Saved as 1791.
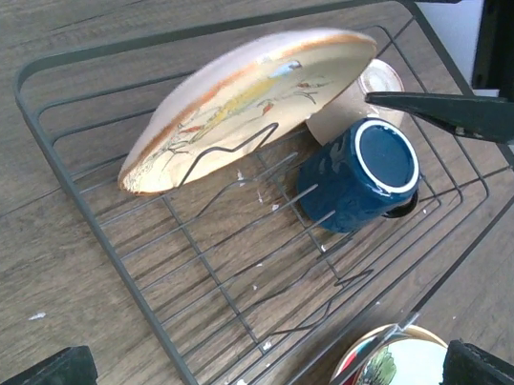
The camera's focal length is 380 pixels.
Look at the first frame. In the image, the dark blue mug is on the right.
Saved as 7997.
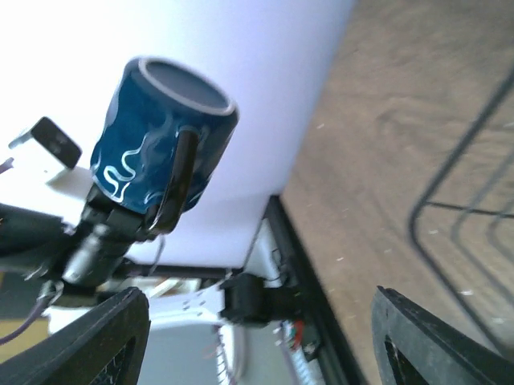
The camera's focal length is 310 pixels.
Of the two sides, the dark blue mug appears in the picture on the left.
